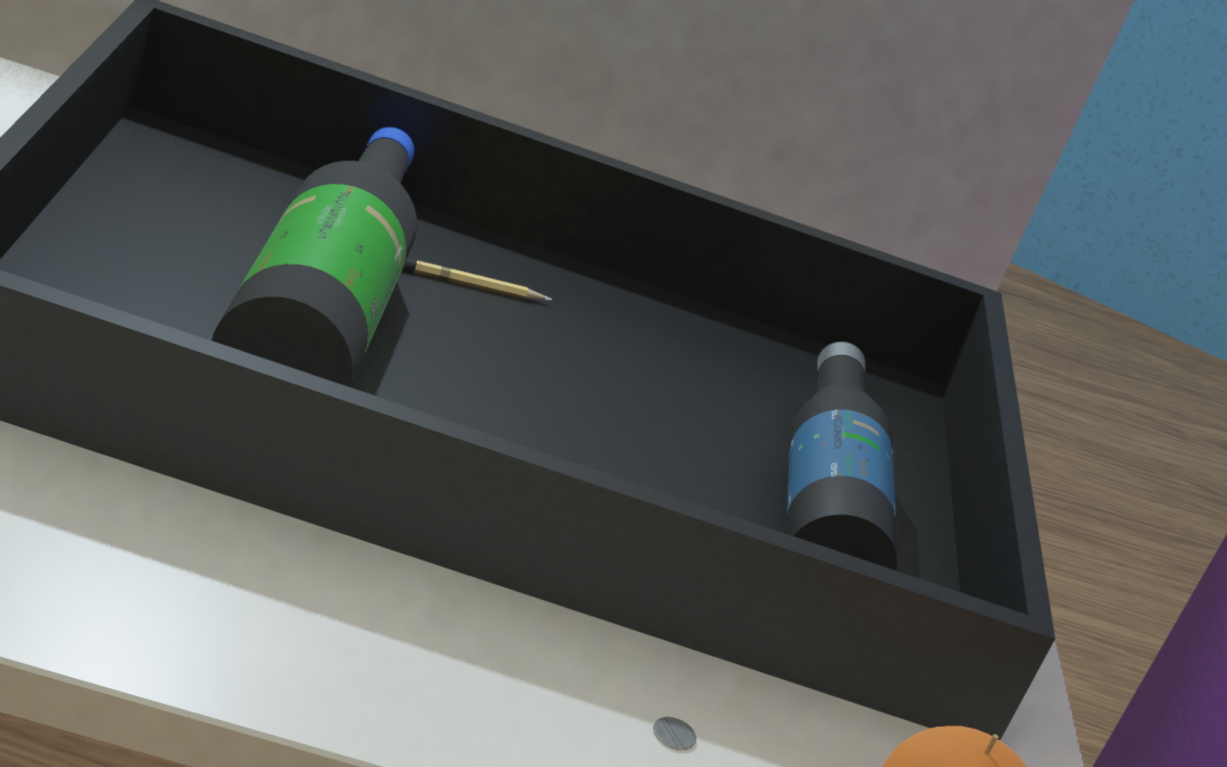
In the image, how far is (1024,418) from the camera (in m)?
2.861

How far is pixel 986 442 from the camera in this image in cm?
123.0

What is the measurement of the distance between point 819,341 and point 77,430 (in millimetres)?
551

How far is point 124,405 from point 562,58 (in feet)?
1.836

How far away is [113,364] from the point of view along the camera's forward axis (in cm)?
100.5

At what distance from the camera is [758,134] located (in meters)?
1.496

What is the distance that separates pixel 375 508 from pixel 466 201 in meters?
0.387

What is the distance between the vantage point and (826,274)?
1.369 metres

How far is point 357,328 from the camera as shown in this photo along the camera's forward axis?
109.0 cm

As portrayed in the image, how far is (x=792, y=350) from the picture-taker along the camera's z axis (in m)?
1.370

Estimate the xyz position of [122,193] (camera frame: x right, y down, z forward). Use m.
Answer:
(-0.300, -0.116, 1.258)

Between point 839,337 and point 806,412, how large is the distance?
0.193m

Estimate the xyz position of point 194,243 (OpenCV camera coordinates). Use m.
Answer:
(-0.251, -0.084, 1.234)

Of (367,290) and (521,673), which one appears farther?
(367,290)

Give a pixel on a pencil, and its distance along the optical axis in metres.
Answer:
(472, 280), 1.296 metres

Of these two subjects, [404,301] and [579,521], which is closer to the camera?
[579,521]

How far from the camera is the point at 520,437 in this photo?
45.91 inches

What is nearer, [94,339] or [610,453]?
[94,339]
